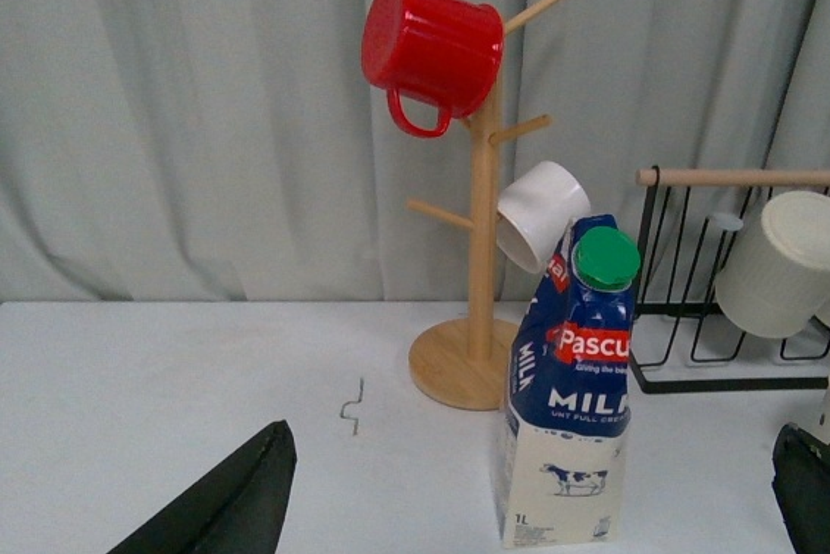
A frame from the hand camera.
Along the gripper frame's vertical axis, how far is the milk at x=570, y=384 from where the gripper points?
0.104m down
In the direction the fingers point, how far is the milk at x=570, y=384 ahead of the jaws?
0.146m
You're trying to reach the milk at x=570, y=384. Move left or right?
Right
